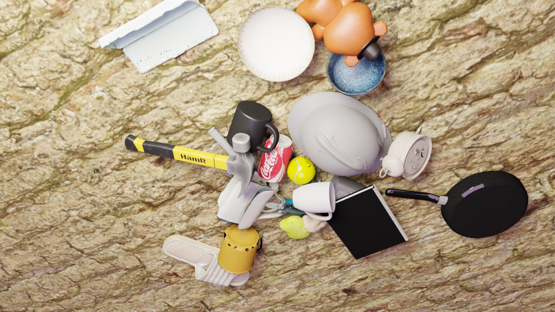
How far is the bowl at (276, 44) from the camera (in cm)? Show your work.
Endpoints: (237, 44), (315, 44)
Physical span ≈ 14.9 cm
Apparent span = 315 − 237 = 78 px
Focal length ≈ 400 px
Depth = focal length × physical span ÷ apparent span = 400 × 14.9 ÷ 78 = 76.4 cm
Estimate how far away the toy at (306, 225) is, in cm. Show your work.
Endpoints: (279, 224), (327, 223)
Physical span ≈ 12.7 cm
Apparent span = √((327 − 279)² + (224 − 223)²) = 48 px
Depth = focal length × physical span ÷ apparent span = 400 × 12.7 ÷ 48 = 105.8 cm
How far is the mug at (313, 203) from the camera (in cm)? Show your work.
Endpoints: (292, 201), (335, 201)
Physical span ≈ 10.2 cm
Apparent span = 335 − 292 = 43 px
Depth = focal length × physical span ÷ apparent span = 400 × 10.2 ÷ 43 = 94.9 cm
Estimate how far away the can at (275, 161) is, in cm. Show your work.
Endpoints: (282, 134), (269, 182)
Physical span ≈ 11.5 cm
Apparent span = √((282 − 269)² + (182 − 134)²) = 50 px
Depth = focal length × physical span ÷ apparent span = 400 × 11.5 ÷ 50 = 92.0 cm
